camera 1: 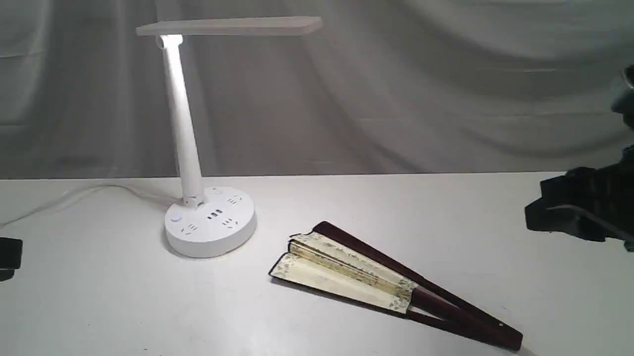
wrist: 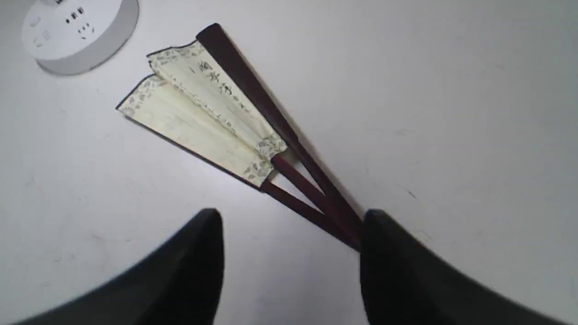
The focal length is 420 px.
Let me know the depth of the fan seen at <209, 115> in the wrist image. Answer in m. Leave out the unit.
0.433
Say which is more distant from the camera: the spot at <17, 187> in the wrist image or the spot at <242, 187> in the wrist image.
spot at <17, 187> in the wrist image
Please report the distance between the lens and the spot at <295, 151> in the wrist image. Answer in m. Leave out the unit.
0.374
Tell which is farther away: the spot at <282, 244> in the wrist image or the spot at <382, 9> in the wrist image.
spot at <382, 9> in the wrist image
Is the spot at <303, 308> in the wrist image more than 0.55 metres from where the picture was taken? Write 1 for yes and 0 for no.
0
